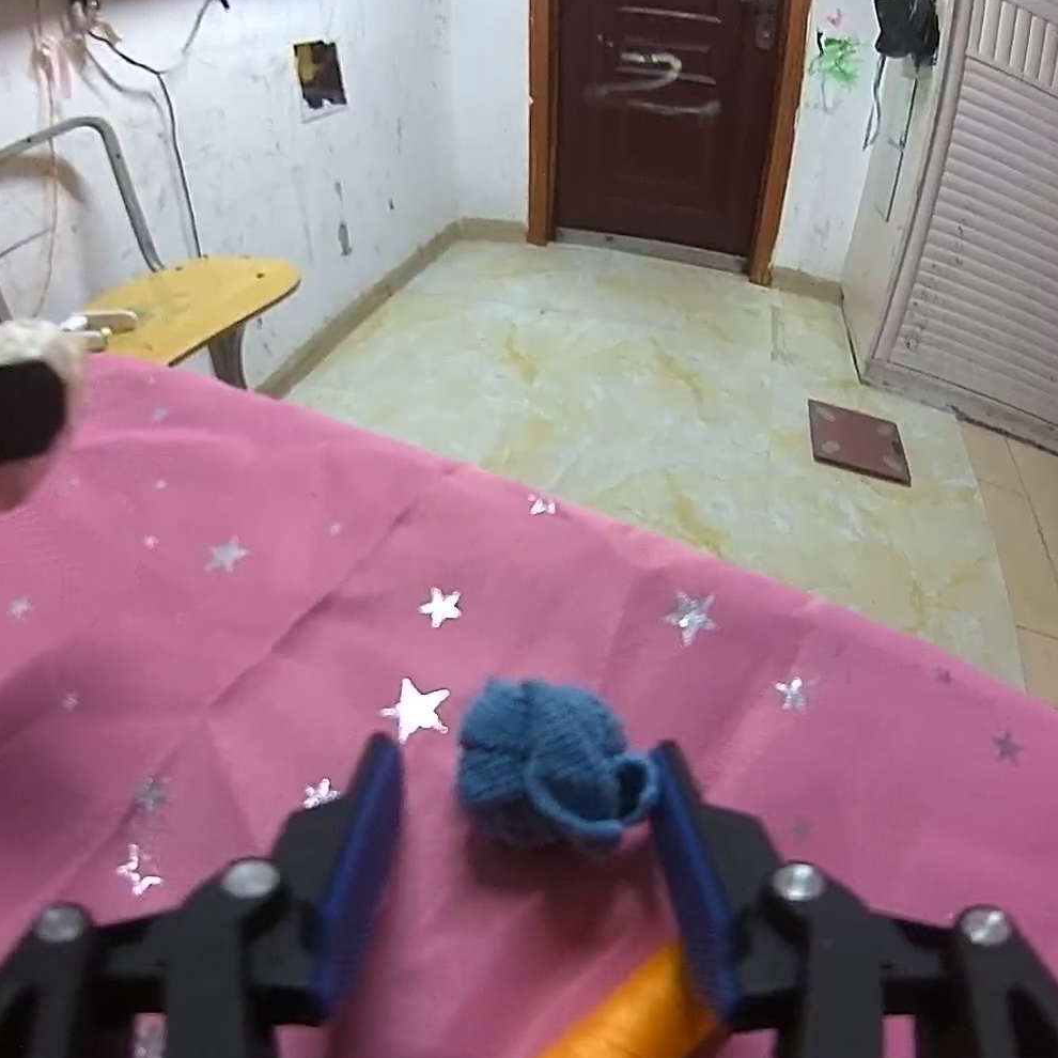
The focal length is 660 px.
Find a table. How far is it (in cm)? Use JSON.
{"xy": [84, 623], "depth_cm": 15.7}
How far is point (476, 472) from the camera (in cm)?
19.1
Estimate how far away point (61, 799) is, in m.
0.124
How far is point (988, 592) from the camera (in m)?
1.159
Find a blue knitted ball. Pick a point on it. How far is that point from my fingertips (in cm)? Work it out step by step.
Where the fingertips would meet: pixel (528, 782), depth ≈ 12.9 cm
Blue knitted ball: pixel (549, 773), depth ≈ 10.8 cm
Forward = object depth - fingertip depth = 10.8 - 12.9 = -2.1 cm
Right of the fingertips ≈ 0.3 cm
Down from the fingertips ≈ -0.8 cm
Total distance = √(forward² + right² + down²) = √((-2.1)² + 0.3² + (-0.8)²) = 2.3 cm
